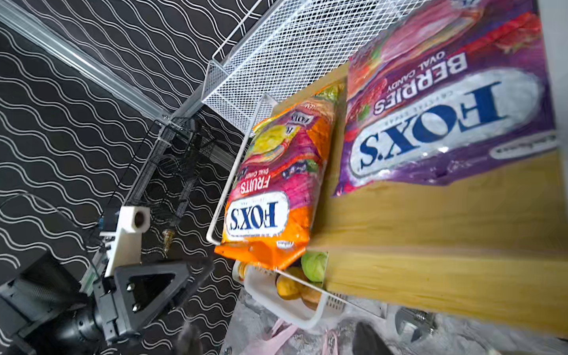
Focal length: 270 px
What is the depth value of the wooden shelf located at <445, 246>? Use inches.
Depth: 5.2 in.
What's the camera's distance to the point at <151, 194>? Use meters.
That's 0.738 m.
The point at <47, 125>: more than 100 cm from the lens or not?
no
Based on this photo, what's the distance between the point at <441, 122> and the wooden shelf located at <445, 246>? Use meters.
I'd say 0.058 m.
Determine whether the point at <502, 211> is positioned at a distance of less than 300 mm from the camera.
yes
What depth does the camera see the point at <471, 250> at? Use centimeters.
Around 12.6 cm.
